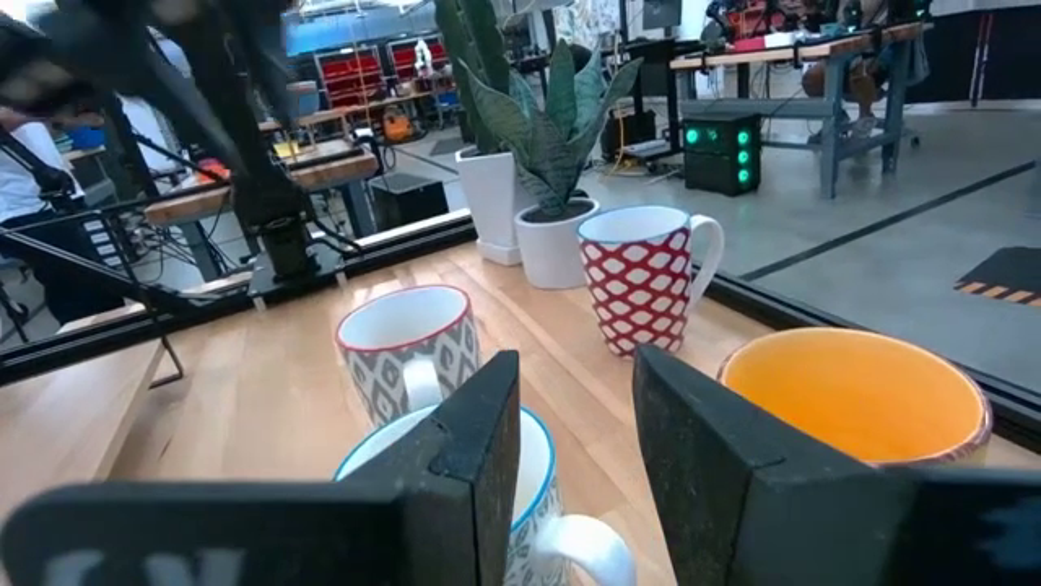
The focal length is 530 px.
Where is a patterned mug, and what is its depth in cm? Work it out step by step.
Position in the image: (428, 339)
Edge pixels: (349, 373), (473, 323)
Apparent size = sqrt((473 - 349)^2 + (373 - 323)^2) = 134 px
True size ≈ 7.7 cm
Distance from the camera = focal length * true size / apparent size = 530 * 7.7 / 134 = 30.5 cm
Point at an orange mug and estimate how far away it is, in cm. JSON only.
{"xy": [862, 389], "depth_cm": 22.2}
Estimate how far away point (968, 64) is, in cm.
378.5
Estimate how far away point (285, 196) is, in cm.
66.0
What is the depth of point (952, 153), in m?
3.303
